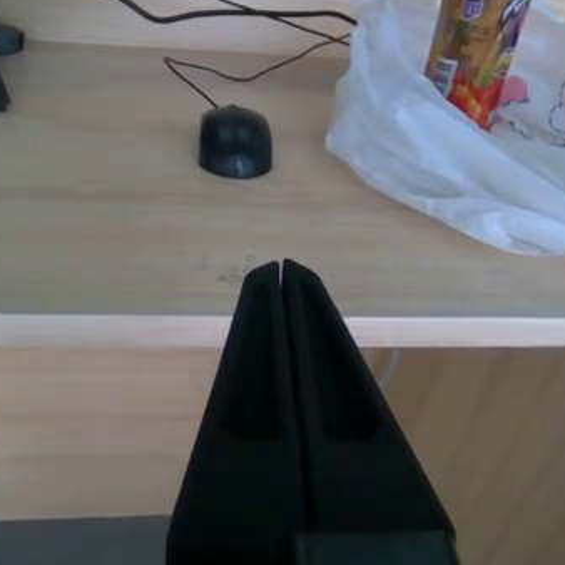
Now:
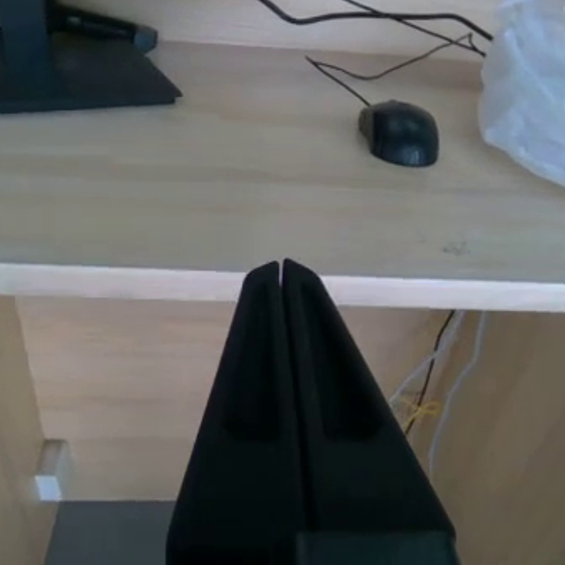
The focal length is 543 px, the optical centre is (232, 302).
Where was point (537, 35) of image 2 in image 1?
[392, 34]
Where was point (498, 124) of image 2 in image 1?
[336, 130]
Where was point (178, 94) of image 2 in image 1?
[7, 100]
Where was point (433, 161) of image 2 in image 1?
[265, 171]
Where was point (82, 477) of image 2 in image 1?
[4, 497]
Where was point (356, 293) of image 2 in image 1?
[94, 331]
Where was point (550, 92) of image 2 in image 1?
[379, 96]
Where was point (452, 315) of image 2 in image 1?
hidden
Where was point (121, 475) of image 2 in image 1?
[47, 492]
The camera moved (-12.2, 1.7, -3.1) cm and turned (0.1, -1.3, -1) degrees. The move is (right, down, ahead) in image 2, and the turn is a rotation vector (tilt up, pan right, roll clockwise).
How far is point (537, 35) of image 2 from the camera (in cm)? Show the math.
In image 1: (392, 34)
Lens distortion: too large to triangulate
Depth by eye ≈ 46.1 cm
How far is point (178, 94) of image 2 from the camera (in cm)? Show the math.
In image 1: (7, 100)
Lens distortion: small
Corrected for the turn = (7, 100) rotated by (-0.1, 1.3, 1) degrees = (25, 99)
Disparity in x = 25 − 178 = -153 px
Pixels from centre = 25 − 232 = -207 px
Depth = (focal length × move right − pixels from centre × move ahead) ÷ disparity = (543 × (-12.2) − (-207) × (-3.1)) ÷ (-153) = (-6624.6 − 641.7) ÷ (-153) = -7266.3 ÷ (-153) = 47.5 cm
